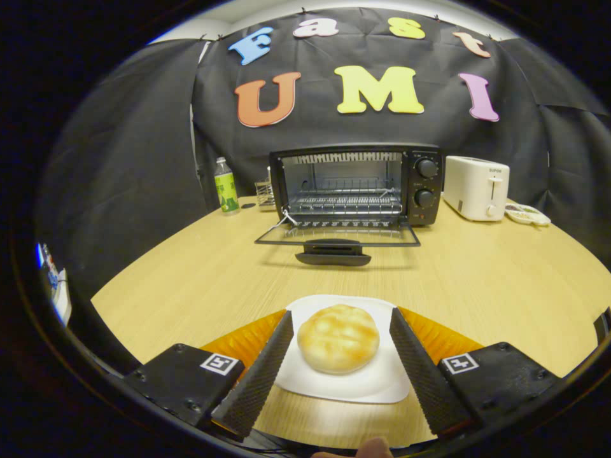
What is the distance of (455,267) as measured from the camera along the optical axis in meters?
0.245

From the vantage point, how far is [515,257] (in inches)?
8.32

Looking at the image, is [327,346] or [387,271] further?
[387,271]

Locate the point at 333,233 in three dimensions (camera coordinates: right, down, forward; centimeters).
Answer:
(5.8, 1.1, 42.2)

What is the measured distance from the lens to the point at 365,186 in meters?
0.574

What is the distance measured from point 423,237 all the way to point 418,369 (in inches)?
13.48

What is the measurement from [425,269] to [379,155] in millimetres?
245

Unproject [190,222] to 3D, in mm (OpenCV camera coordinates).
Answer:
(-566, -39, 880)

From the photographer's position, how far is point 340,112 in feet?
2.177

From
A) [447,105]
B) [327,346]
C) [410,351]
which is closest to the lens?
[410,351]

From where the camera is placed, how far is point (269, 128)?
0.746m

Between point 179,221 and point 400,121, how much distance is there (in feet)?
3.458

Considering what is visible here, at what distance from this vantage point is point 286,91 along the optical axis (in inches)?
26.41

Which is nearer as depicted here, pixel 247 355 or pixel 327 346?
pixel 247 355

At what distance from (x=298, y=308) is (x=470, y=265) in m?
0.270

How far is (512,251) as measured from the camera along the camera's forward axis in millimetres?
230

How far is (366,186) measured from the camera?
0.572 m

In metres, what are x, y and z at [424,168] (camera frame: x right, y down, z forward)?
(0.207, -0.127, 0.305)

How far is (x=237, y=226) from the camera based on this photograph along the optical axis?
53.9 cm

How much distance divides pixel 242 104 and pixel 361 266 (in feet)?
2.990

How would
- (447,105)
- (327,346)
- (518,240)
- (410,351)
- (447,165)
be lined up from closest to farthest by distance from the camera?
(410,351) < (327,346) < (518,240) < (447,165) < (447,105)

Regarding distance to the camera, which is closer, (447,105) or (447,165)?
(447,165)

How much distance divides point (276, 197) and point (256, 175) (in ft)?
1.589
